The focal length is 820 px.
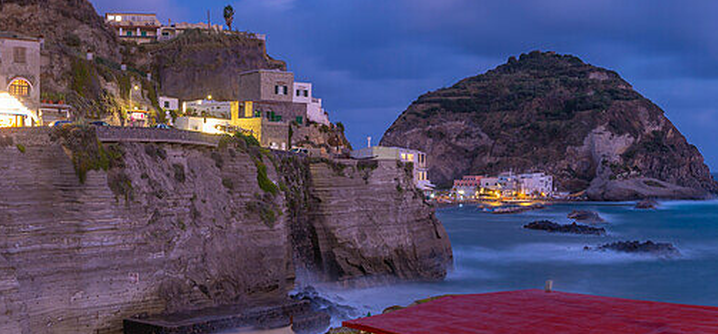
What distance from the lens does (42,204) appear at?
31.9 metres

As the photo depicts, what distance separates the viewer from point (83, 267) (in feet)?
107

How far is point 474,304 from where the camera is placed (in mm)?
20758

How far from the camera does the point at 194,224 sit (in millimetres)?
39172

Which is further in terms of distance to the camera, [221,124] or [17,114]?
[221,124]

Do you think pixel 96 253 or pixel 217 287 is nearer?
pixel 96 253

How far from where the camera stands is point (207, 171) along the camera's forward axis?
4214 cm

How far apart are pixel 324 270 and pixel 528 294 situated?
28765mm

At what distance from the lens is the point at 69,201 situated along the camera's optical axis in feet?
108

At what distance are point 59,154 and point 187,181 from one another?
7885 millimetres

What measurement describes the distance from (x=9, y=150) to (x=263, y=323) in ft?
43.4

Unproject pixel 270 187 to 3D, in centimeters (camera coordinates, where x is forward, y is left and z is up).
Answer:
(4591, 501, -116)

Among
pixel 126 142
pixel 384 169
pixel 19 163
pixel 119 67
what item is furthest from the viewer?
pixel 119 67

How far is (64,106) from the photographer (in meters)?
49.1

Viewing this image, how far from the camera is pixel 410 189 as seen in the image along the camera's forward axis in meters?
58.7

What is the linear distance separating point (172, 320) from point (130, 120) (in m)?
26.1

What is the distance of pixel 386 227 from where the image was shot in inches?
2159

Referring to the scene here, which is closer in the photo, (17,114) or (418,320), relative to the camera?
(418,320)

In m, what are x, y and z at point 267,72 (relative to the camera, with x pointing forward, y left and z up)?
(73.66, 8.31, 8.56)

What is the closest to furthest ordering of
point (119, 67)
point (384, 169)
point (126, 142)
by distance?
point (126, 142) → point (384, 169) → point (119, 67)

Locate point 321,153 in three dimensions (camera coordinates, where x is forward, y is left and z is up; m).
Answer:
(55.34, 2.56, 0.92)

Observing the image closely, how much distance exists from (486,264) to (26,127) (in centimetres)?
4649

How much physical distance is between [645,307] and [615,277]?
156 ft
